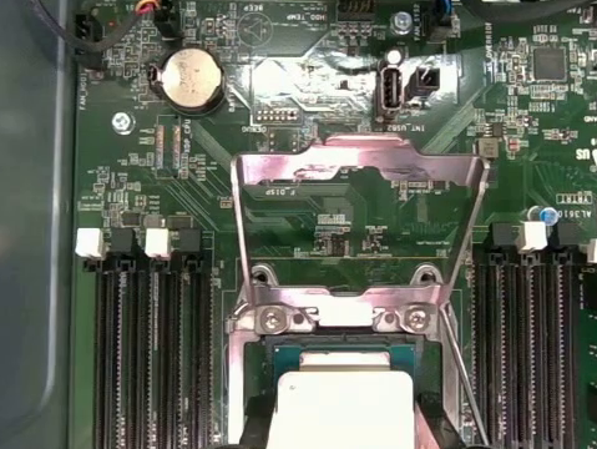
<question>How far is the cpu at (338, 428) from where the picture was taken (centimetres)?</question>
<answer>15.3 cm</answer>
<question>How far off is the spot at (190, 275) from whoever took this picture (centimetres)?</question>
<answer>16.4 cm</answer>
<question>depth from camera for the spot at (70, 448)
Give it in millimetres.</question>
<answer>164 mm</answer>
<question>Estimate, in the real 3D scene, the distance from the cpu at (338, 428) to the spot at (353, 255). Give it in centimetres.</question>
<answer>5.4 cm</answer>
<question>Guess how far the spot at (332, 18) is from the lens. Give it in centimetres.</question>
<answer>16.8 cm</answer>
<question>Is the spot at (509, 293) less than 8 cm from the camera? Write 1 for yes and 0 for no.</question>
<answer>0</answer>
